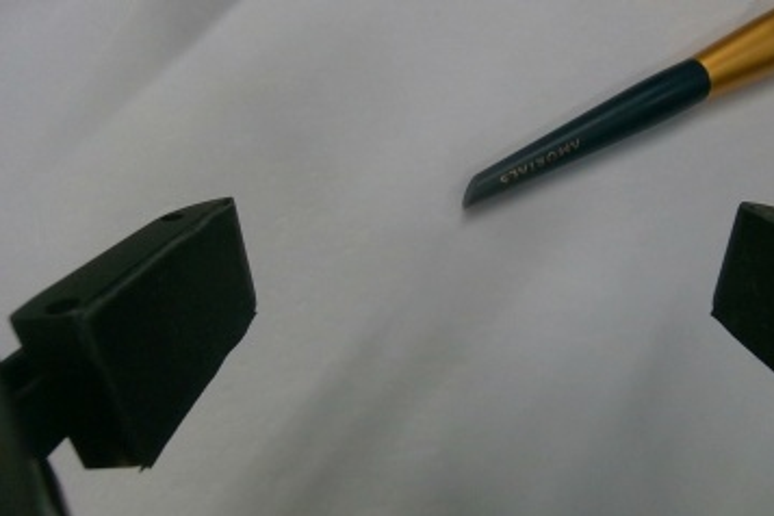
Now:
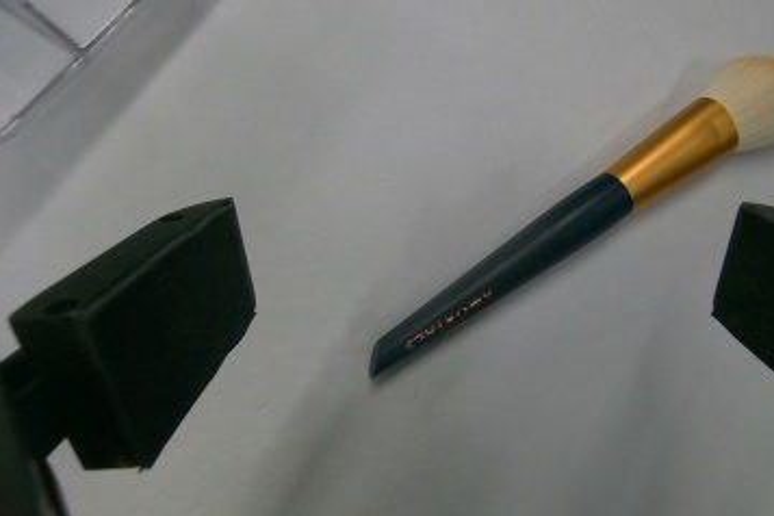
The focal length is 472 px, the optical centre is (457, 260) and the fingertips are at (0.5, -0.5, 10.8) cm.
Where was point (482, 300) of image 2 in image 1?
[570, 148]
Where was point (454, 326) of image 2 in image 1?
[545, 171]
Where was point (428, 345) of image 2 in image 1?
[520, 185]
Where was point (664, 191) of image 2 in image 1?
[737, 83]
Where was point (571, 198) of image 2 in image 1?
[655, 77]
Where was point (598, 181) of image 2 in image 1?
[683, 64]
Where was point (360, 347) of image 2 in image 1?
[454, 189]
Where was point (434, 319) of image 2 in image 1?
[526, 160]
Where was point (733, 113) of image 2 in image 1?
out of view
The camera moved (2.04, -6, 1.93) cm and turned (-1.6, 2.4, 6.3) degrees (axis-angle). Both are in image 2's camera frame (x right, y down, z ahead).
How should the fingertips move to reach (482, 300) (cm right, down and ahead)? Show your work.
Match in image 1: (570, 148)
Lens distortion: small
Without the rotation = (570, 148) rotated by (1.6, -2.4, -6.3) degrees = (536, 124)
Disparity in y = 124 - 300 = -176 px
Pixels from centre = 124 - 260 = -136 px
Depth = (focal length * move down - pixels from centre * move ahead) / disparity = (472 * (-6) - (-136) * 1.93) / (-176) = (-2832 - (-262.48)) / (-176) = -2569.52 / (-176) = 14.6 cm
Right of the camera = (x - centre x) * depth / focal length = (482 - 457) * 14.6 / 472 = 0.8 cm
Down from the camera = (y - centre y) * depth / focal length = (300 - 260) * 14.6 / 472 = 1.2 cm
Offset = (right, down, depth) - fingertips = (0.8, 1.2, 14.6) - (0.5, -0.5, 10.8) = (0.3, 1.7, 3.8) cm
Between the fingers? no
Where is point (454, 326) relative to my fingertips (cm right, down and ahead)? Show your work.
Match in image 1: (545, 171)
Lens distortion: small
Without the rotation = (545, 171) rotated by (1.6, -2.4, -6.3) degrees = (514, 150)
Disparity in y = 150 - 326 = -176 px
Pixels from centre = 150 - 260 = -110 px
Depth = (focal length * move down - pixels from centre * move ahead) / disparity = (472 * (-6) - (-110) * 1.93) / (-176) = (-2832 - (-212.3)) / (-176) = -2619.7 / (-176) = 14.9 cm
Right of the camera = (x - centre x) * depth / focal length = (454 - 457) * 14.9 / 472 = -0.1 cm
Down from the camera = (y - centre y) * depth / focal length = (326 - 260) * 14.9 / 472 = 2.1 cm
Offset = (right, down, depth) - fingertips = (-0.1, 2.1, 14.9) - (0.5, -0.5, 10.8) = (-0.6, 2.6, 4.1) cm
Between the fingers? no
